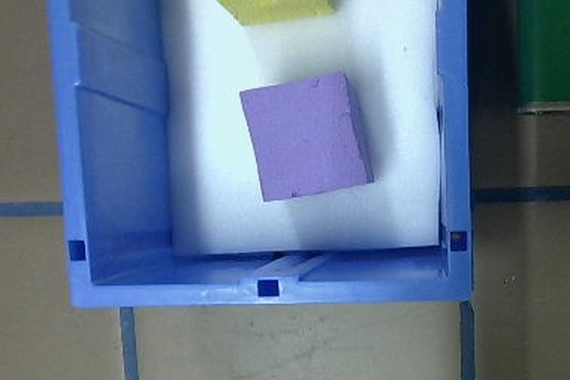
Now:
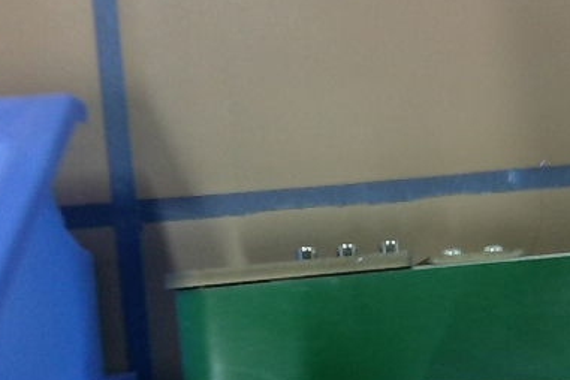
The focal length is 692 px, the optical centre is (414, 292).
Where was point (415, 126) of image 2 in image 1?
out of view
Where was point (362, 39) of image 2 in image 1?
out of view
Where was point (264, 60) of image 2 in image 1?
out of view
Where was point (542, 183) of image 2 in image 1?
out of view
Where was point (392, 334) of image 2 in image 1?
out of view
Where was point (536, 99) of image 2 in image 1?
out of view
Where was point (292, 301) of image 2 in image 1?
out of view
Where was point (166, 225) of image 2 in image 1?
out of view
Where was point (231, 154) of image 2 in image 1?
out of view
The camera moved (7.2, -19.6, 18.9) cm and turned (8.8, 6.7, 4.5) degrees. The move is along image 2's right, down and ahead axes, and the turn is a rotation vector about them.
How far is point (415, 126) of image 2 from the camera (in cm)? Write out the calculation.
Same point in image 1: out of view, so can't triangulate
Estimated depth ~ 29.8 cm
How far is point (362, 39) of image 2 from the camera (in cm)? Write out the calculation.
Same point in image 1: out of view, so can't triangulate
Estimated depth ~ 29.6 cm
